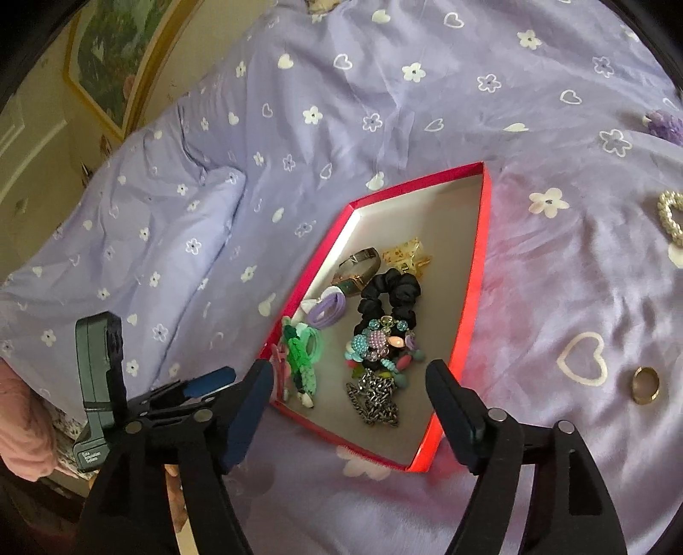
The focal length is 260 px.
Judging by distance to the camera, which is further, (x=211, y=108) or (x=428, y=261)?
(x=211, y=108)

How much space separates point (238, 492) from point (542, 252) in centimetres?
34.2

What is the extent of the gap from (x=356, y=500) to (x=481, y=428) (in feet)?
0.317

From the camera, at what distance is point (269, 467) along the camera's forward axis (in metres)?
0.166

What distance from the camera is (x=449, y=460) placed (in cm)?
12.2

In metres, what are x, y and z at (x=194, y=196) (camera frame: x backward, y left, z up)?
(-0.691, 0.480, 0.305)

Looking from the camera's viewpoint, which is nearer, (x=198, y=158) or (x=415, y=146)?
(x=415, y=146)

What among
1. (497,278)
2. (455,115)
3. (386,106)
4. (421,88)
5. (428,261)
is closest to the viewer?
(497,278)

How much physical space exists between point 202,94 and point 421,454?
3.254 ft

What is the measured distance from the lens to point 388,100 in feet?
1.320

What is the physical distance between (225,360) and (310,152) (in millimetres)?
464

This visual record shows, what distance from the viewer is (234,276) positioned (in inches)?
20.66

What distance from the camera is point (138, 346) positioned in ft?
1.691

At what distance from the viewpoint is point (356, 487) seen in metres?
0.126

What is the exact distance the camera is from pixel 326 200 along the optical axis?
0.463 metres

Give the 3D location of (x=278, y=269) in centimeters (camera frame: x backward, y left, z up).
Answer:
(-42.0, 11.1, 3.8)

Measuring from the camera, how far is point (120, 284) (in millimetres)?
572
